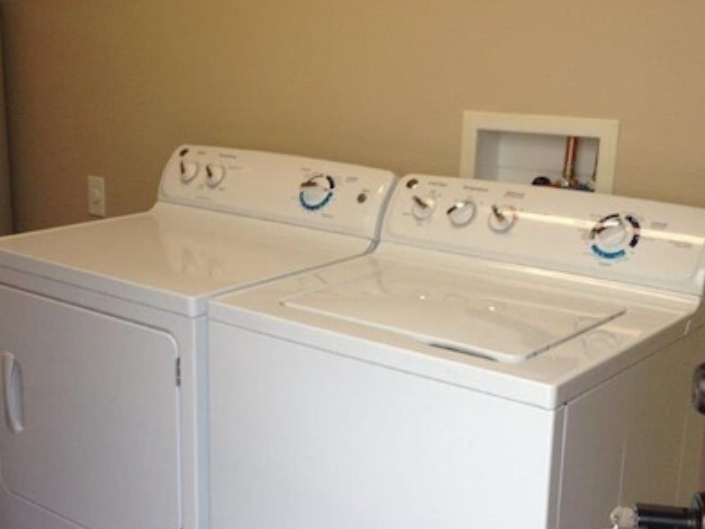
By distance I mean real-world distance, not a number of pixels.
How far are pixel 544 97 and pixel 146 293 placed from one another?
888 mm

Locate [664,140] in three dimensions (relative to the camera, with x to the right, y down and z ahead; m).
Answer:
(0.59, -0.23, 2.00)

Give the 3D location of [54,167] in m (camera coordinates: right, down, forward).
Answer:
(-0.88, -0.29, 3.03)

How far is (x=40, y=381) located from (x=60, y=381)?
70mm

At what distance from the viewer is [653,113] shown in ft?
6.57

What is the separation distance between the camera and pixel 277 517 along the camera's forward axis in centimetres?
179

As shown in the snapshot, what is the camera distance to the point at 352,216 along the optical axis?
222 centimetres

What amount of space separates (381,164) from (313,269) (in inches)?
16.8

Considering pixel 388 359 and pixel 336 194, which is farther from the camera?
pixel 336 194

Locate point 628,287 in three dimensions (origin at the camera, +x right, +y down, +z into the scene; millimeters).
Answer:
(495, 43, 1891)

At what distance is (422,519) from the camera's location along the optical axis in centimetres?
160

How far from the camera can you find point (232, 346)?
1793 millimetres

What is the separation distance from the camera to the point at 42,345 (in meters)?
2.09

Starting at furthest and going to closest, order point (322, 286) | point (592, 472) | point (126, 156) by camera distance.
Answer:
point (126, 156) > point (322, 286) > point (592, 472)

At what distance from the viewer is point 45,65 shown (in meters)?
2.98

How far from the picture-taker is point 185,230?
2390 mm

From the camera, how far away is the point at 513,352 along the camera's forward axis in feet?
5.11

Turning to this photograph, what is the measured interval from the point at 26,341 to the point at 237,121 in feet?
2.65

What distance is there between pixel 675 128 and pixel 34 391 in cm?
138

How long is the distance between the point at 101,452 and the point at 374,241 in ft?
2.35

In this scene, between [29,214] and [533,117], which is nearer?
[533,117]

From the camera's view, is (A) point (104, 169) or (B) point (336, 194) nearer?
(B) point (336, 194)

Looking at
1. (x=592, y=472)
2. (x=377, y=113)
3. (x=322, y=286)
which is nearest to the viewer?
(x=592, y=472)
